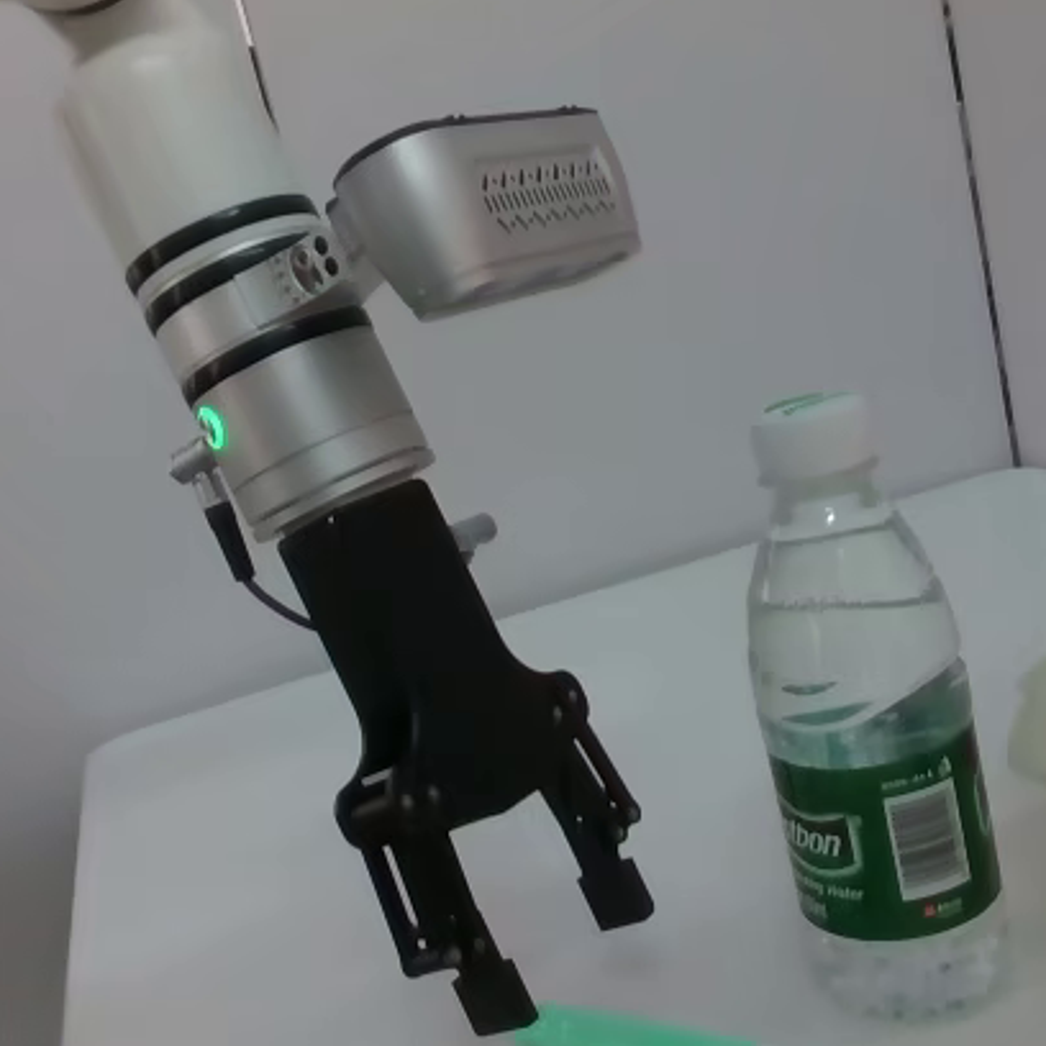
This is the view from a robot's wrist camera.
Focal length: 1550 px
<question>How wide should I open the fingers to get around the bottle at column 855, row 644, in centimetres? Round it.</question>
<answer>6 centimetres</answer>
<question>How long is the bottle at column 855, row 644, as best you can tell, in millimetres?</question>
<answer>179 millimetres</answer>
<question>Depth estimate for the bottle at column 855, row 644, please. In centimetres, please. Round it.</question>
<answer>42 centimetres</answer>
